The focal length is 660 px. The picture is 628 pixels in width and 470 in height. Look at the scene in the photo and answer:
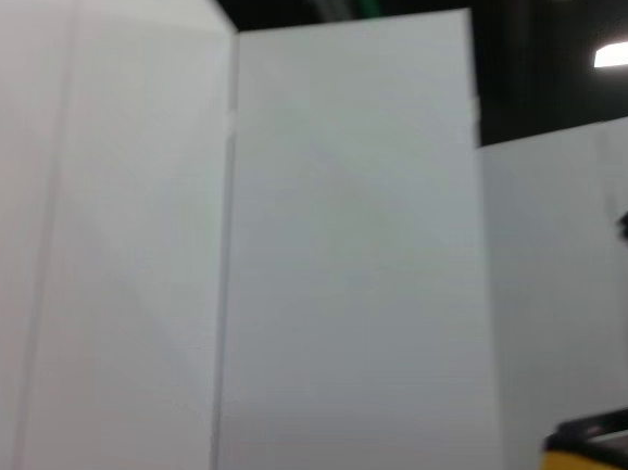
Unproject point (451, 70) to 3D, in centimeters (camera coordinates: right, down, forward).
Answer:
(21.0, -25.3, 101.9)

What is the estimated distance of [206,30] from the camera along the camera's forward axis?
102.7 centimetres

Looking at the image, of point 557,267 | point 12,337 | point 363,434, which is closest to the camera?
point 12,337

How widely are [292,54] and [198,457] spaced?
62.5cm

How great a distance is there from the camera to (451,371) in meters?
0.916

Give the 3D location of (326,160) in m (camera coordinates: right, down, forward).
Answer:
(0.019, -0.115, 1.014)

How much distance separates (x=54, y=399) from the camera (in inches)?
25.32

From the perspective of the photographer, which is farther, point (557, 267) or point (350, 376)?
point (557, 267)

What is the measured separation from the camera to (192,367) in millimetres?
866

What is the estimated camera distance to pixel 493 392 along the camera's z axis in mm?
901

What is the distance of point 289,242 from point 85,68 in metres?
0.385

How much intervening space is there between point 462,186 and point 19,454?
0.672m

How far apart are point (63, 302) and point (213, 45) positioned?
53.0 cm

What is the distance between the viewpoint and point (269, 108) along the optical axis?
1045 millimetres

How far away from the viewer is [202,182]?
0.950 metres

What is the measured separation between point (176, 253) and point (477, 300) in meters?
0.421

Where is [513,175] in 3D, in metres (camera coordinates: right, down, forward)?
(0.432, -0.130, 1.451)

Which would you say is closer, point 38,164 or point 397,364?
point 38,164

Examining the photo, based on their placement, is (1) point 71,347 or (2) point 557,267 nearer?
(1) point 71,347

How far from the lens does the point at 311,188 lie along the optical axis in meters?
1.008

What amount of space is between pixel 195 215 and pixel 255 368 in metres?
0.236

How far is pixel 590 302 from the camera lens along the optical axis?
1294 millimetres

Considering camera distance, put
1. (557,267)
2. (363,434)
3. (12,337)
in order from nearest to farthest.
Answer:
1. (12,337)
2. (363,434)
3. (557,267)
